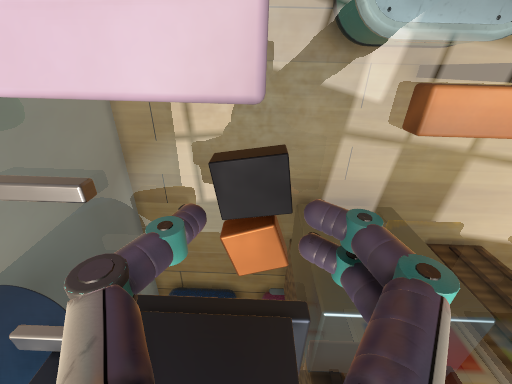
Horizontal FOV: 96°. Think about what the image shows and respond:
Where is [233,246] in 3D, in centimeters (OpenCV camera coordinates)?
(-1.3, 3.2, 13.6)

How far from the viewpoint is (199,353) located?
5.59 inches

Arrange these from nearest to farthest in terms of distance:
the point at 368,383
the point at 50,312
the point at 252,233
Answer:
the point at 368,383
the point at 252,233
the point at 50,312

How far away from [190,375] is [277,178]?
122mm

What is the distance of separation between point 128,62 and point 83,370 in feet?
0.349

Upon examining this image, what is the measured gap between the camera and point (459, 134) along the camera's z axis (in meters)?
0.105

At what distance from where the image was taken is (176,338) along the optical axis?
5.89 inches

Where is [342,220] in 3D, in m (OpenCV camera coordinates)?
(0.034, 0.011, 0.092)

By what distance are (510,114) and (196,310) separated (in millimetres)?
210

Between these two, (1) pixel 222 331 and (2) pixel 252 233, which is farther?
(1) pixel 222 331

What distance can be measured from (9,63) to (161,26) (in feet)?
0.229

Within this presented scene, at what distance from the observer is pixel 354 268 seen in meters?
0.093

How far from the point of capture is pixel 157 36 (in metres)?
0.093

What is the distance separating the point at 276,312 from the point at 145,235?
0.124 m

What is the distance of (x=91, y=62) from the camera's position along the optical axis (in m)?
0.098

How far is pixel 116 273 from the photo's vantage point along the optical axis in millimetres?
72

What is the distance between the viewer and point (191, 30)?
0.302 ft

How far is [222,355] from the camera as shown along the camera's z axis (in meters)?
0.141

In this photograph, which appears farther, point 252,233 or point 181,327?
point 181,327

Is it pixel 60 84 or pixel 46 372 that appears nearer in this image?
pixel 60 84

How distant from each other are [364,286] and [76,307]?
92mm

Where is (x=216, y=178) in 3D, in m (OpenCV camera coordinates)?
(-0.020, -0.007, 0.118)

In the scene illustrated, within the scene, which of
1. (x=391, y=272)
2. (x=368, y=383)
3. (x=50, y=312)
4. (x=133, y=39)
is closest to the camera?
(x=368, y=383)
